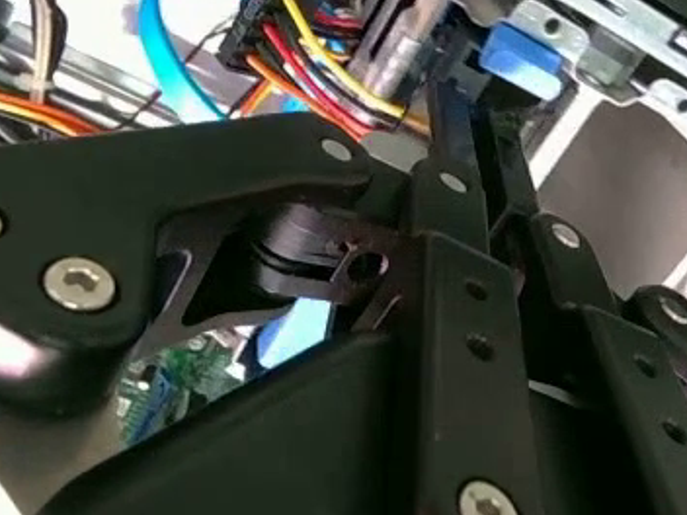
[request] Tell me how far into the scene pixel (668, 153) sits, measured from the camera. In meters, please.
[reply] 0.217 m from the camera.
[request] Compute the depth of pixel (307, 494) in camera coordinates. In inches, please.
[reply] Around 2.7 in.
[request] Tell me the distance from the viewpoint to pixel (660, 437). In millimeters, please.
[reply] Its depth is about 81 mm.
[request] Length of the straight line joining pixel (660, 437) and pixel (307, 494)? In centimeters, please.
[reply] Roughly 3.9 cm.
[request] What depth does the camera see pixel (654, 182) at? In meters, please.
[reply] That's 0.217 m.
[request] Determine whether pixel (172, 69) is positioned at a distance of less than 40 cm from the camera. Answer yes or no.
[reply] yes
